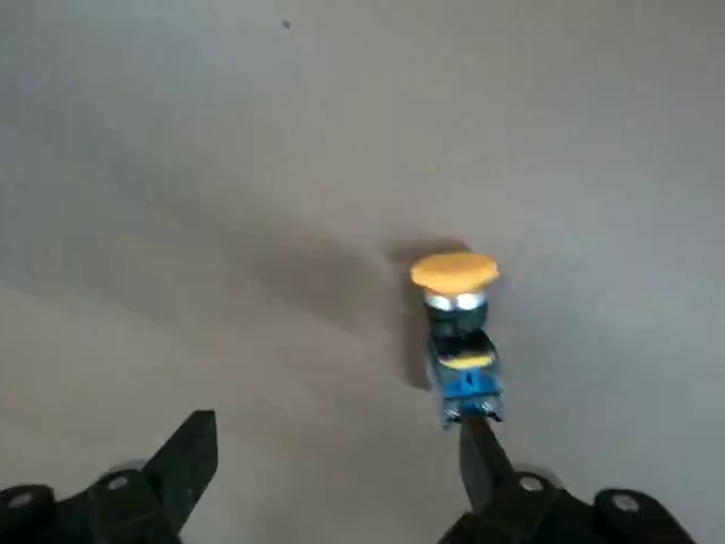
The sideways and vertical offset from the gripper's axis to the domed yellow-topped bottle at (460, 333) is 5 centimeters right and 2 centimeters up.
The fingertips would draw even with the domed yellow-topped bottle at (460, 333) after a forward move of 5 centimeters.
